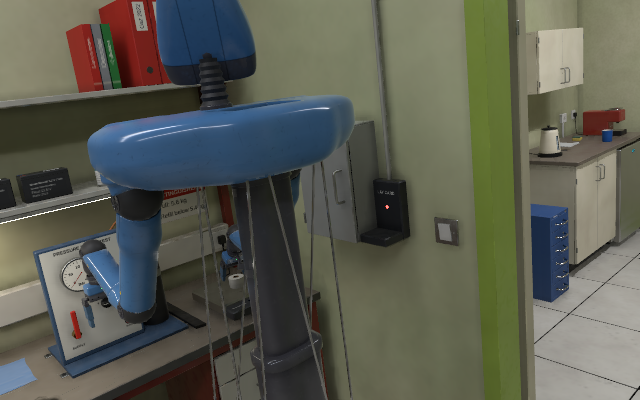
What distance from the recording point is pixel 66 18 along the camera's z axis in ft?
6.493

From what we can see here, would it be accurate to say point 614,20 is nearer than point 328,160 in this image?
No

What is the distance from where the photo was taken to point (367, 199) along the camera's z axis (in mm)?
1781

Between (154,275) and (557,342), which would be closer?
(154,275)

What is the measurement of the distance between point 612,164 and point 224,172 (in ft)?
13.491

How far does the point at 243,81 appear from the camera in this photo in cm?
229.0

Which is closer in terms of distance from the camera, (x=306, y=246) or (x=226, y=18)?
(x=226, y=18)

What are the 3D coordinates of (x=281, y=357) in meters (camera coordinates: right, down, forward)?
(-0.091, 0.372, 1.223)

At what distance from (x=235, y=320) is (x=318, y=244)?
0.466 m

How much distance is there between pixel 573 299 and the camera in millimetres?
3623

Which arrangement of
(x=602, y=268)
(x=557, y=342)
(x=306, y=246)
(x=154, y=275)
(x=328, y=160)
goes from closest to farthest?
(x=154, y=275) → (x=328, y=160) → (x=306, y=246) → (x=557, y=342) → (x=602, y=268)

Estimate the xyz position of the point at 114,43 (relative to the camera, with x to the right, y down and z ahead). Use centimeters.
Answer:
(-79.7, -60.7, 200.7)

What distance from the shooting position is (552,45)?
3.892m

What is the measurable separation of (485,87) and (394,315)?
91.3 cm

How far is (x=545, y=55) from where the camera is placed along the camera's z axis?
3835mm

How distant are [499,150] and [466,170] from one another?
11.0 centimetres

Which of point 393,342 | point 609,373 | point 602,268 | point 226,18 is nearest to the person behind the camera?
point 226,18

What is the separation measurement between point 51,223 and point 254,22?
3.725ft

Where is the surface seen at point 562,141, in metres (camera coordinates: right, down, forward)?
(2.172, -0.524, 4.636)

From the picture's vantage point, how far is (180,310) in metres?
2.085

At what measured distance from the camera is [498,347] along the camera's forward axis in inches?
62.69

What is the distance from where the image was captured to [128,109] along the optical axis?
7.110 ft

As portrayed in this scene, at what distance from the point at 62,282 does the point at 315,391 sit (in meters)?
0.951
